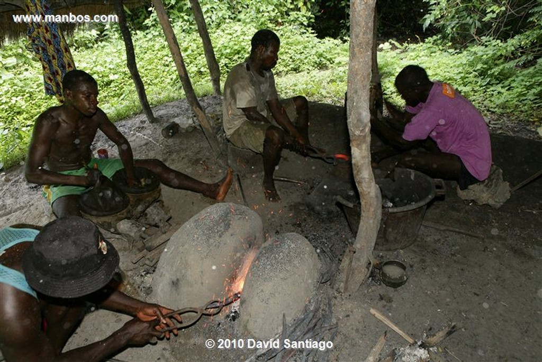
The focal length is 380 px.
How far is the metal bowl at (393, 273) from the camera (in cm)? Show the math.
Endpoints: (379, 274), (407, 274)
True span ≈ 25.0 cm
Span in the image = 407 − 379 = 28 px
Depth = focal length × true span / span in the image = 380 × 25.0 / 28 = 339.3 cm
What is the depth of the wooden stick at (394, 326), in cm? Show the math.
Endpoints: (369, 309), (415, 343)
True span ≈ 44.2 cm
Span in the image = √((415 − 369)² + (343 − 309)²) = 57 px
Depth = focal length × true span / span in the image = 380 × 44.2 / 57 = 294.7 cm
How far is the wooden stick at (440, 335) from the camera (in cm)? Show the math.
Endpoints: (420, 345), (456, 325)
True span ≈ 31.6 cm
Span in the image = √((456 − 420)² + (345 − 325)²) = 41 px
Depth = focal length × true span / span in the image = 380 × 31.6 / 41 = 292.9 cm
